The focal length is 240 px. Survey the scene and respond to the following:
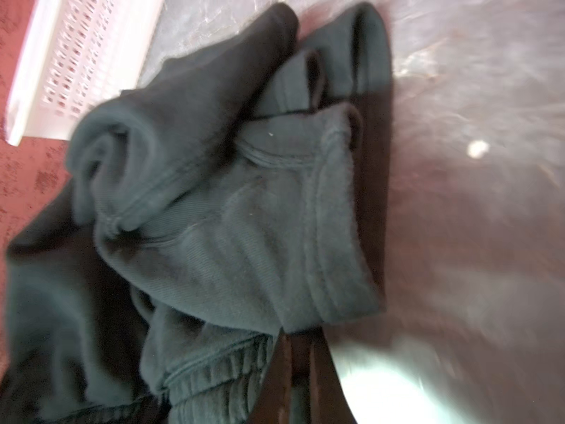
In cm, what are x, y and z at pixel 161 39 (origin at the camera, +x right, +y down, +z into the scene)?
(-17.7, -23.8, 35.3)

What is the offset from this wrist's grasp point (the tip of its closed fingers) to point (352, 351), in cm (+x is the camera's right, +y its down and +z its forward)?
(3.3, 2.1, 3.1)

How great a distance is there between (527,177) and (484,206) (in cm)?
1.8

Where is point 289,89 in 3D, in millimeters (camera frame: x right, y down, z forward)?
(4, -61, 124)

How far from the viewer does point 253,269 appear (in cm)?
11.2

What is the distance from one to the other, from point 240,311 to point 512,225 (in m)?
0.122

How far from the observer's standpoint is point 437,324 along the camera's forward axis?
4.13 inches

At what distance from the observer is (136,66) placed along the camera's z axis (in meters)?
0.362

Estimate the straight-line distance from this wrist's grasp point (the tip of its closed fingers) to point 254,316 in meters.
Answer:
0.022

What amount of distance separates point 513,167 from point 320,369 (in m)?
0.109

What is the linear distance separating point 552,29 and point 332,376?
156 mm

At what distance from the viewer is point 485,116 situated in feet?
0.340

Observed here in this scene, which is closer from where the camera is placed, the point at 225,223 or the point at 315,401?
the point at 315,401

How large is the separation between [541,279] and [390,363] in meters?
0.070

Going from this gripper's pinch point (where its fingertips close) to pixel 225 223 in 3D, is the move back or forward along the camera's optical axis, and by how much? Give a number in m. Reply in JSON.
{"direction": "forward", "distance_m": 0.019}

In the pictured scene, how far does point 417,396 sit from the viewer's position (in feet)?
0.348

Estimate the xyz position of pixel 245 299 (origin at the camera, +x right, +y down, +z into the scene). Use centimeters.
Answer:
(-1.7, 3.8, 11.2)

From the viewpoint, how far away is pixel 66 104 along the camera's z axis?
0.312m

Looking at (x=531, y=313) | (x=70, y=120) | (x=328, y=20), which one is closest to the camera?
(x=531, y=313)

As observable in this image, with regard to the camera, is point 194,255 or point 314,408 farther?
point 194,255

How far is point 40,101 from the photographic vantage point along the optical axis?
0.289 metres

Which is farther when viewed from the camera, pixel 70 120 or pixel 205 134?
pixel 70 120

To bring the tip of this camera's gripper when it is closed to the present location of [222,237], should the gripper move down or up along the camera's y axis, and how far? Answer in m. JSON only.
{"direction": "up", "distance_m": 0.037}

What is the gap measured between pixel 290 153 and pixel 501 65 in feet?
0.342

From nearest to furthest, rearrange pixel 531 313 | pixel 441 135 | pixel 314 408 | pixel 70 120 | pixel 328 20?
pixel 314 408 → pixel 531 313 → pixel 441 135 → pixel 328 20 → pixel 70 120

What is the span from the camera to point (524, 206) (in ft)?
0.302

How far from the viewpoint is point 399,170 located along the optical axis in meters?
0.123
